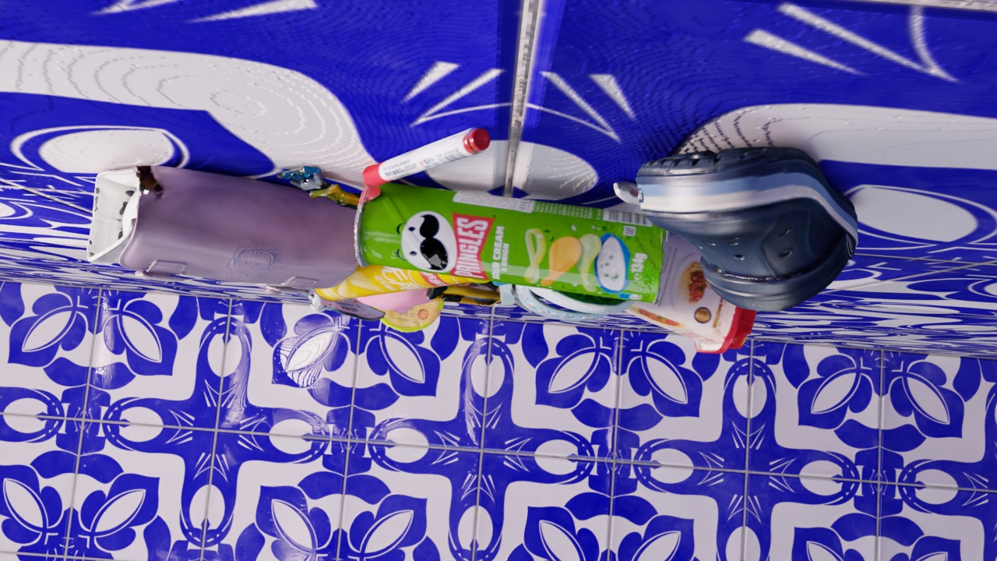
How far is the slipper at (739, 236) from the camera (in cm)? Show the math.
Edges: (644, 215), (857, 215)
Physical span parallel to the image plane: about 14.2 cm
Apparent span = 857 - 644 = 213 px
Focal length: about 710 px
Distance from the camera = focal length * physical span / apparent span = 710 * 14.2 / 213 = 47.3 cm
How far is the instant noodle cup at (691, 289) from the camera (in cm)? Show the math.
Edges: (660, 277), (751, 329)
Physical span parallel to the image plane: about 10.4 cm
Apparent span = sqrt((751 - 660)^2 + (329 - 277)^2) = 105 px
Distance from the camera = focal length * physical span / apparent span = 710 * 10.4 / 105 = 70.3 cm
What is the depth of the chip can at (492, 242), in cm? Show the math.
Edges: (355, 224), (663, 266)
Physical span parallel to the image plane: about 24.3 cm
Apparent span = sqrt((663 - 355)^2 + (266 - 224)^2) = 311 px
Distance from the camera = focal length * physical span / apparent span = 710 * 24.3 / 311 = 55.5 cm
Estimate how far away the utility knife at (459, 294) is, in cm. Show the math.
Edges: (427, 290), (500, 297)
Physical span parallel to the image plane: about 9.0 cm
Apparent span = sqrt((500 - 427)^2 + (297 - 290)^2) = 73 px
Distance from the camera = focal length * physical span / apparent span = 710 * 9.0 / 73 = 87.5 cm
